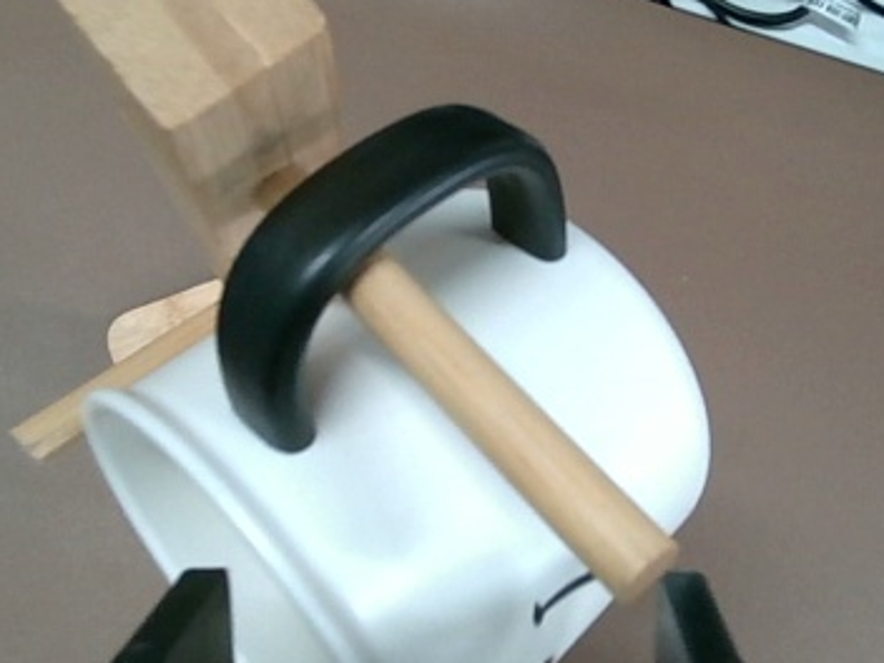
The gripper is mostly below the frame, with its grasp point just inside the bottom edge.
**Question:** need the TCP aimed at the cup at column 448, row 571, camera frame up or down?
**Answer:** In the picture, up.

**Question:** The black handle at column 335, row 214 sideways from the fingers: how far in millimeters? No need to be exact.
**Answer:** It's 12 mm to the left.

**Question:** Where does the cup at column 448, row 571 sit laterally compared with the fingertips in millimeters? No need to be exact.
**Answer:** Best guess: 2 mm to the right.

**Question:** image from the wrist: is it up or down to get on the black handle at column 335, row 214
**Answer:** Go up to aim at the black handle at column 335, row 214.

